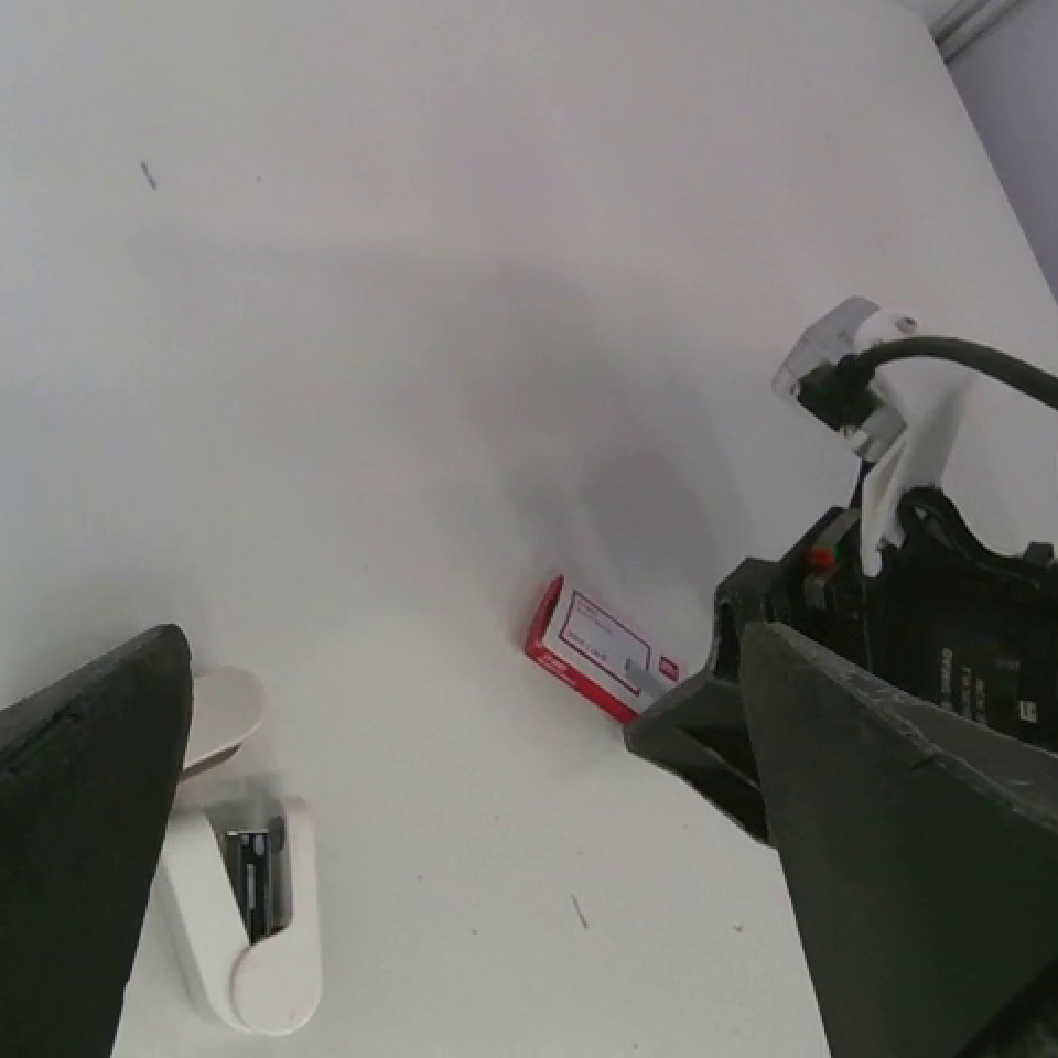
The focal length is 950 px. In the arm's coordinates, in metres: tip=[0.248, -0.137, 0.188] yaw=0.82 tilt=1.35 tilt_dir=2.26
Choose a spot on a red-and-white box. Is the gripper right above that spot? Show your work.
Red-and-white box: at (598, 655)
Where the gripper would land: (191, 808)
Gap right in the picture ≈ 0.149 m
Gap up in the picture ≈ 0.067 m
Picture right, in the arm's axes = (cos(yaw), sin(yaw)) = (cos(0.82), sin(0.82)) = (0.682, 0.731)
Picture up, in the arm's axes = (-sin(yaw), cos(yaw)) = (-0.731, 0.682)
Move = gap right · picture right + gap up · picture up = 0.149 · (0.682, 0.731) + 0.067 · (-0.731, 0.682) = (0.053, 0.155) m
Target = tip + move = (0.248, -0.137) + (0.053, 0.155) = (0.301, 0.018) m
Length of the move = √(0.053² + 0.155²) = 0.164 m
Lined up (within 0.02 m)? 0.164 ≥ 0.02, so no
